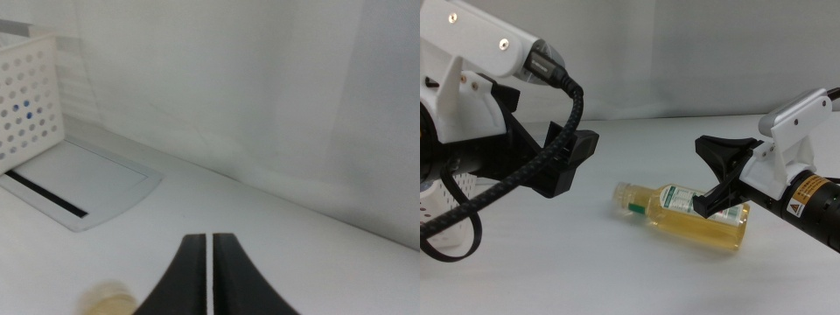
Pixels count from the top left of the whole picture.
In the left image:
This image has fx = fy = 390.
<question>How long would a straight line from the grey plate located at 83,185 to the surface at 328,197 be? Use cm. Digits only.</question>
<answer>27.1</answer>
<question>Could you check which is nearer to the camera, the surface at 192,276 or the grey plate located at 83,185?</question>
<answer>surface at 192,276</answer>
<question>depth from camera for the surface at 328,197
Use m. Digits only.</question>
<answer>0.404</answer>
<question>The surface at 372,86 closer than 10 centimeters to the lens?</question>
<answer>No.</answer>
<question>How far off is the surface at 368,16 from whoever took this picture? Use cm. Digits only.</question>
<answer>30.5</answer>
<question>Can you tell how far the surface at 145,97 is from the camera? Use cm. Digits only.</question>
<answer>48.9</answer>
